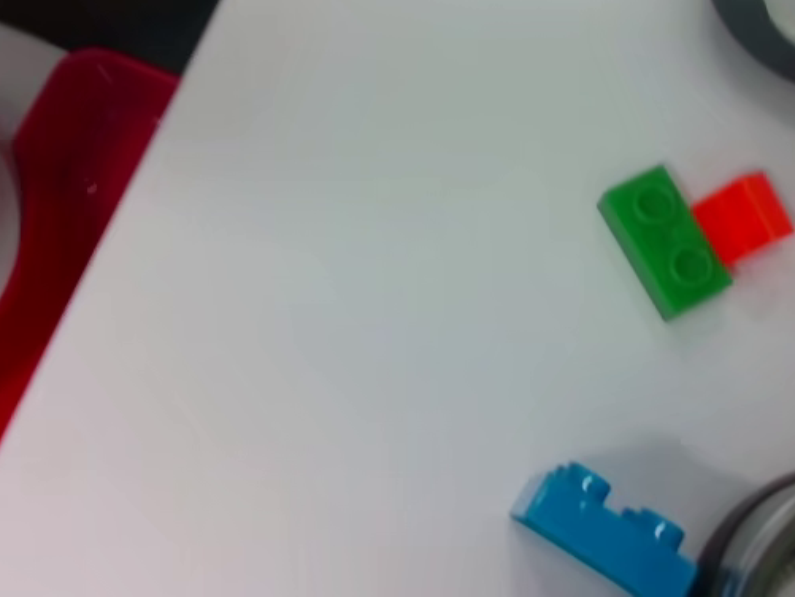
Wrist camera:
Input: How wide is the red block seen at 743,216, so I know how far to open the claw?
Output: around 0.017 meters
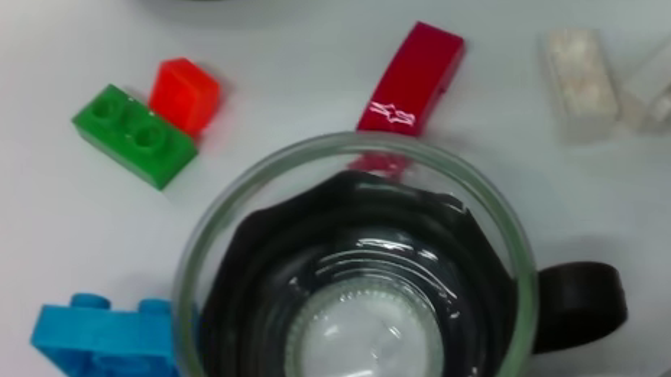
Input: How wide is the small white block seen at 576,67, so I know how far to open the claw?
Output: around 0.016 meters
